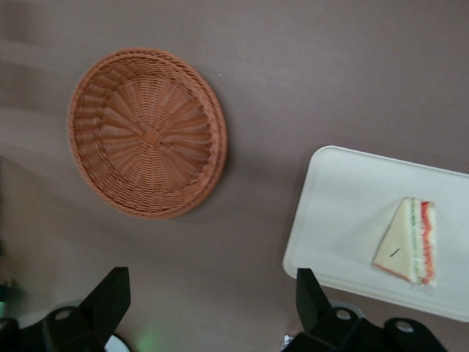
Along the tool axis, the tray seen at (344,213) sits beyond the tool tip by 13.6 inches.
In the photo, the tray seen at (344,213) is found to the right of the gripper.
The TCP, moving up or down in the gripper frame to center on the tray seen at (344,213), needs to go 2.6 inches down.
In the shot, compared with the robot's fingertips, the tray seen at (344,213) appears higher.
